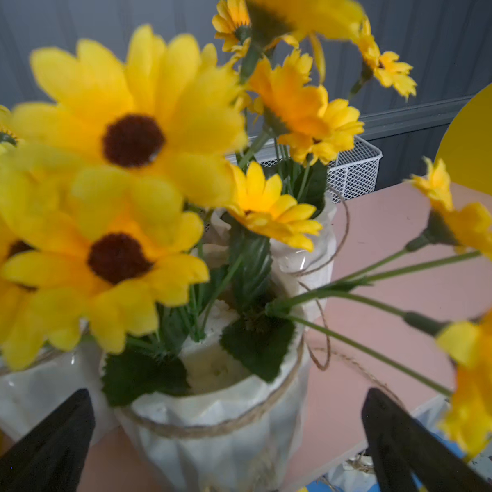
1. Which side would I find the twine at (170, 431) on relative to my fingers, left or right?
Left
